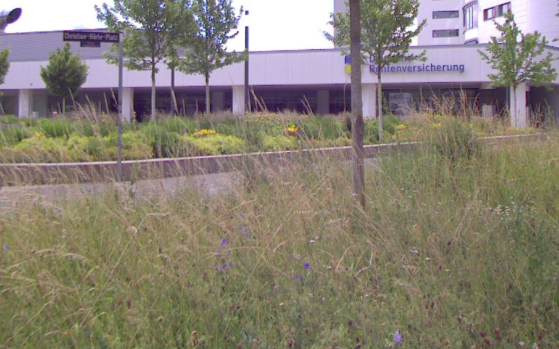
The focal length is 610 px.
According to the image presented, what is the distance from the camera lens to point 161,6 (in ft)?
62.0

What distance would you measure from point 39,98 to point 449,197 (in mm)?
54530

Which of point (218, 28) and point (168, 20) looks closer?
point (168, 20)

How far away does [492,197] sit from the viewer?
7.35 m

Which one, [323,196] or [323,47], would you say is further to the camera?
[323,47]

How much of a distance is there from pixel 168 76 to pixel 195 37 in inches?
996

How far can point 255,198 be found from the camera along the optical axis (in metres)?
6.85

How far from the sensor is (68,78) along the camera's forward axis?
4019 centimetres

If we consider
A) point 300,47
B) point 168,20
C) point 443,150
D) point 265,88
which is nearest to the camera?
point 443,150

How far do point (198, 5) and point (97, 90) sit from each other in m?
37.3

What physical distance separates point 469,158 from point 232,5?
1591 centimetres

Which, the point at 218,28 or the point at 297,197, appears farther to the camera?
the point at 218,28

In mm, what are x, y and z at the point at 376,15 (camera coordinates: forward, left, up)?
(20694, -3298, 5225)

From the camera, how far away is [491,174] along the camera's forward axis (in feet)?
24.5

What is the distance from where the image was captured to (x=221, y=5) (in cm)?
2241

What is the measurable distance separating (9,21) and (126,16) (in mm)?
50732

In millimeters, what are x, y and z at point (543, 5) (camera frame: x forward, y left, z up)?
(45802, -19653, 12177)

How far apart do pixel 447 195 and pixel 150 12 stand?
1478 cm

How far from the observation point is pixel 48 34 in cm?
5931

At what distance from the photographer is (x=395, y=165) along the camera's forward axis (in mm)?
8846

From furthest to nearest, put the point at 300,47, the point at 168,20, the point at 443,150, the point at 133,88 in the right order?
the point at 133,88
the point at 300,47
the point at 168,20
the point at 443,150

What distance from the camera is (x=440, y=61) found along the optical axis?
4154cm

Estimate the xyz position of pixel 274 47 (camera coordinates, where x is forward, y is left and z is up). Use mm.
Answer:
(44335, 385, 8950)
